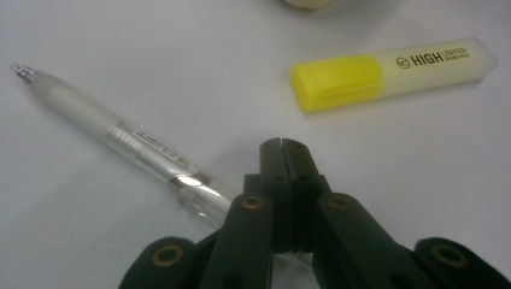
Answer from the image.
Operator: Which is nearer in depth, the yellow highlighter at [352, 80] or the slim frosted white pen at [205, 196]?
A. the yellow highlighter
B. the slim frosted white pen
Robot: B
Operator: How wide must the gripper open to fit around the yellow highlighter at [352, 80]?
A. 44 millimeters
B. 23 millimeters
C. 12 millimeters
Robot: B
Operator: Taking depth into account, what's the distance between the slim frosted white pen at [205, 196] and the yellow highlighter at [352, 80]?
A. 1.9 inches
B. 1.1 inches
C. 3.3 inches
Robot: C
